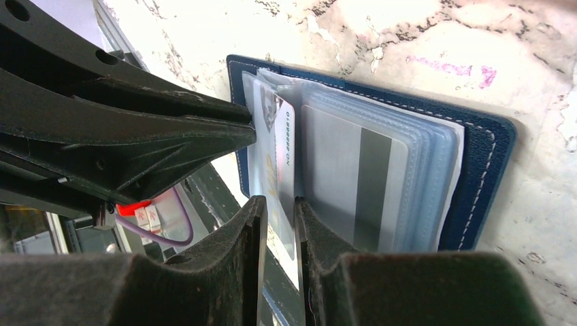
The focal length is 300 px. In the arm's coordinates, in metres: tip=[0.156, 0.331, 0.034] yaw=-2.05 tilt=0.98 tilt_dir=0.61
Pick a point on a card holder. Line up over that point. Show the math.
Card holder: pixel (489, 130)
Where the gripper would land: (289, 197)
Gap right in the image: about 0.075 m
Gap up in the image: about 0.057 m
Image right, in the arm's axes = (cos(yaw), sin(yaw)) = (cos(-2.05), sin(-2.05)) = (-0.461, -0.887)
Image up, in the arm's axes = (-sin(yaw), cos(yaw)) = (0.887, -0.461)
Move = gap right * image right + gap up * image up = 0.075 * (-0.461, -0.887) + 0.057 * (0.887, -0.461) = (0.016, -0.093) m
Goal = tip + move = (0.156, 0.331) + (0.016, -0.093) = (0.172, 0.238) m
Length of the move = sqrt(0.016^2 + (-0.093)^2) = 0.094 m
Already lined up (within 0.02 m)? 0.094 >= 0.02, so no
